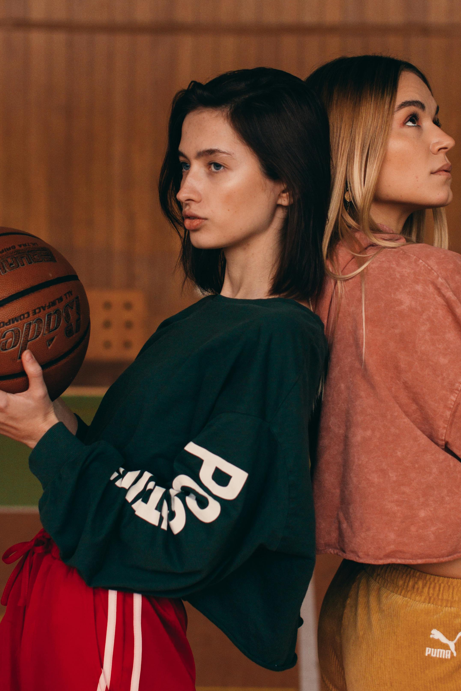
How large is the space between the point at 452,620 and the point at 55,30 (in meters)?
6.10

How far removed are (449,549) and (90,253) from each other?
5.79 metres

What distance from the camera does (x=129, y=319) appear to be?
6955 millimetres

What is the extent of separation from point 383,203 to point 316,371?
34 cm

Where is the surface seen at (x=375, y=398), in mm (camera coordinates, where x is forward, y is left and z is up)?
(1383, -204, -74)

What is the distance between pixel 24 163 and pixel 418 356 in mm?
5937

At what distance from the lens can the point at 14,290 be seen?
5.02 feet

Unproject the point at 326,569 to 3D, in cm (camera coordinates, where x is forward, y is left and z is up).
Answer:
(367, -35, -82)

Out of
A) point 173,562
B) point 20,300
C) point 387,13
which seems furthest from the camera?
point 387,13

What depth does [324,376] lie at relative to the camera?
1448mm

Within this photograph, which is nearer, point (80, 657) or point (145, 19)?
point (80, 657)

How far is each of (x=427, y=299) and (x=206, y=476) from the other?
390mm

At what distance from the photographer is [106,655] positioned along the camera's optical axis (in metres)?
1.32

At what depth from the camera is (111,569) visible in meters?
1.30

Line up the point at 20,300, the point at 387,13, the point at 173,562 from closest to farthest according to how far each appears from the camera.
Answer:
the point at 173,562 → the point at 20,300 → the point at 387,13

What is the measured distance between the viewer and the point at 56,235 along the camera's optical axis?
22.8ft

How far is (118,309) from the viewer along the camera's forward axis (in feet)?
22.8

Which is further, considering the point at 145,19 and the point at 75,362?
the point at 145,19

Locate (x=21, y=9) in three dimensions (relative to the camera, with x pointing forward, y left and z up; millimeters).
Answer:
(6706, 1483, 2377)

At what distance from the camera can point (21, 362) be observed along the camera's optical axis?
149 centimetres

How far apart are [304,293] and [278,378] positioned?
0.64ft

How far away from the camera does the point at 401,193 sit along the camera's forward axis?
1.47 meters

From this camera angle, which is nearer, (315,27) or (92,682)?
(92,682)
